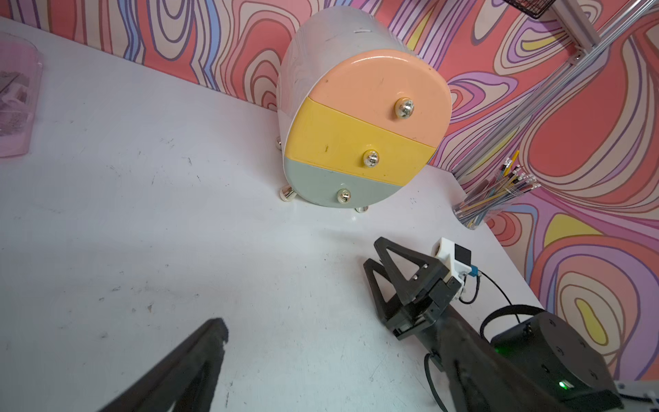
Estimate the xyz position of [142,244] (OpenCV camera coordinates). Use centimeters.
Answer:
(-20.6, 4.4, 25.2)

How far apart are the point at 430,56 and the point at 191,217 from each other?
622mm

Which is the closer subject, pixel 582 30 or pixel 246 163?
pixel 246 163

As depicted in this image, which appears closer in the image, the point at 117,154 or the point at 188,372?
the point at 188,372

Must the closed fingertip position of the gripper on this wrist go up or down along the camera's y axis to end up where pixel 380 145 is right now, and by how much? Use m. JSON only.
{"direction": "up", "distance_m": 0.119}

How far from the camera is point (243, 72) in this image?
496mm

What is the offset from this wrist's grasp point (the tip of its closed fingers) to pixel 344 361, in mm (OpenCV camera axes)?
(16, 129, 182)

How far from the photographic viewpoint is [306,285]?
0.31 metres

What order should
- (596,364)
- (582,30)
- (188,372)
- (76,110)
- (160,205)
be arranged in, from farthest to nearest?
(582,30) → (76,110) → (160,205) → (596,364) → (188,372)

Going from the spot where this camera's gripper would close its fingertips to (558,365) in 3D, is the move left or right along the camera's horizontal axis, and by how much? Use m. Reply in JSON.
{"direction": "right", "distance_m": 0.191}

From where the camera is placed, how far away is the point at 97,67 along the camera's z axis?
0.37 meters

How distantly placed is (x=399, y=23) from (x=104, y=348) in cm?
66.9

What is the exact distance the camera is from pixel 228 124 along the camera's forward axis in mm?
436

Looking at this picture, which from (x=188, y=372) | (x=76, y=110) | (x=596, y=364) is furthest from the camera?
(x=76, y=110)

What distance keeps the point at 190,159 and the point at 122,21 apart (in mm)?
280

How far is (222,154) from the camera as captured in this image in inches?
15.11

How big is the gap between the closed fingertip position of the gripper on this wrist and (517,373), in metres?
0.06

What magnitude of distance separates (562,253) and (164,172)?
917 millimetres

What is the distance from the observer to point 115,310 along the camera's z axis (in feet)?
0.69

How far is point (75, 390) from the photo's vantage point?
0.17 metres

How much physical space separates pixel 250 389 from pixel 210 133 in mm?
357

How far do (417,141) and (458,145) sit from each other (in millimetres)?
610

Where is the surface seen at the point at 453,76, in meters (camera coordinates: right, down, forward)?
(0.333, -0.318, 0.626)

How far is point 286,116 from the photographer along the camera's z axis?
285mm

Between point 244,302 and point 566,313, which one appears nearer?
point 244,302

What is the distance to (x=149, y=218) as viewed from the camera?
27.1 centimetres

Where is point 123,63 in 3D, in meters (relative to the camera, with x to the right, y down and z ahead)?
(-0.364, -0.227, 0.402)
